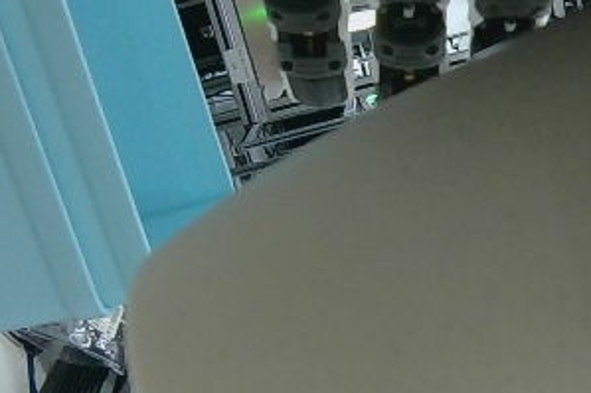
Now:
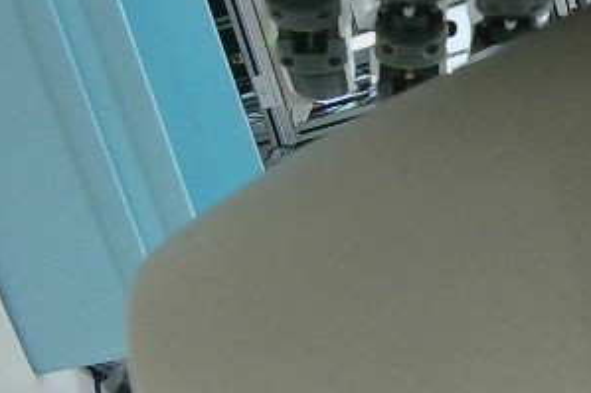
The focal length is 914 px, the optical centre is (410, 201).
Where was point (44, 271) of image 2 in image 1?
out of view
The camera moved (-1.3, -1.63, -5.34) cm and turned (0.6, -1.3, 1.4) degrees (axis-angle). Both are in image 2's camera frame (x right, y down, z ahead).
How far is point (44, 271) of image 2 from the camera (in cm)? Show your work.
In image 1: out of view, so can't triangulate
Depth by eye ≈ 50.8 cm
